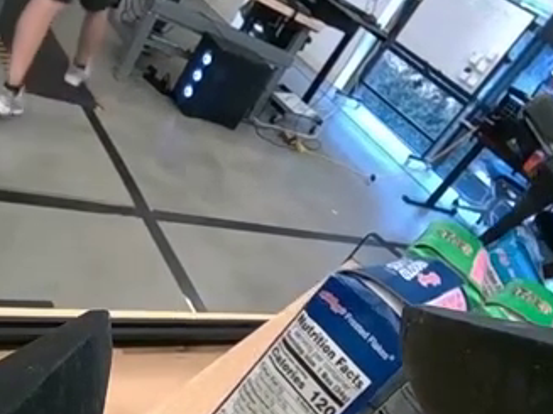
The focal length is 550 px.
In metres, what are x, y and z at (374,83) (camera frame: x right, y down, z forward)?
(0.628, -0.805, 3.753)

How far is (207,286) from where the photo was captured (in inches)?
67.19

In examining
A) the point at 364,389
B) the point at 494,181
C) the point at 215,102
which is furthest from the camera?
the point at 494,181

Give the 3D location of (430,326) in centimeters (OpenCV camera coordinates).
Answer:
(2.5, 2.0, 9.5)

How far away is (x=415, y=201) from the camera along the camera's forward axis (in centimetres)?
359.9

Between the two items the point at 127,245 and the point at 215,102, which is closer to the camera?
the point at 127,245

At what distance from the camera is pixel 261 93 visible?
267.0 cm

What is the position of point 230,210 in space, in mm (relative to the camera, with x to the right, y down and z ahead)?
(-187, 14, 2197)

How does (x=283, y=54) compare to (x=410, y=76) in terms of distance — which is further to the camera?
(x=410, y=76)

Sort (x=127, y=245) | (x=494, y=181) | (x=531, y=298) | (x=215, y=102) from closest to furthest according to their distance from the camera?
(x=531, y=298) → (x=127, y=245) → (x=215, y=102) → (x=494, y=181)

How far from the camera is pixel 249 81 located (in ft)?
8.496

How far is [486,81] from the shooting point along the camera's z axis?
11.255 feet

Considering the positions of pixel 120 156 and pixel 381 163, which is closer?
pixel 120 156

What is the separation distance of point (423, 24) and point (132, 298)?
2.811 metres

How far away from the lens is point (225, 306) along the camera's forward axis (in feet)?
5.506

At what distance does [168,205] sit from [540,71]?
2540 millimetres

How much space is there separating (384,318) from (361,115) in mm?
3695

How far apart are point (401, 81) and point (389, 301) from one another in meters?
3.644

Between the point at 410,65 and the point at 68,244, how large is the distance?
2.737 meters

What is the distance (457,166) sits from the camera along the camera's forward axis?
353.6 centimetres

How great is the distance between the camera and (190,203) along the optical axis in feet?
6.739

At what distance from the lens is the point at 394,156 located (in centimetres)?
372.3

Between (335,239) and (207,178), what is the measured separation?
0.666 m
